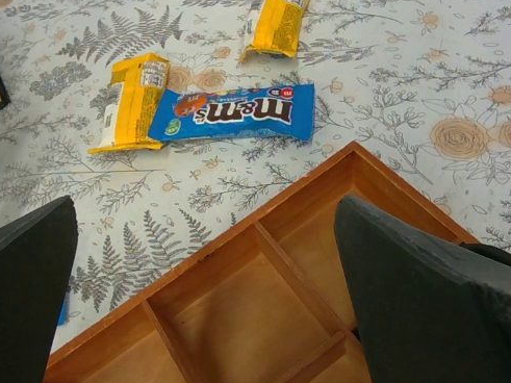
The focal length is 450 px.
Tell me the distance between the camera and the wooden tray located at (234,328). Measure in inches. A rough figure will do.
12
Could you estimate how far the blue candy bag located at (247,111) is from the fingertips of the gripper? Measure in inches. A rough figure will do.
9
Is the wooden tray located at (234,328) leftward or rightward of the gripper?
right
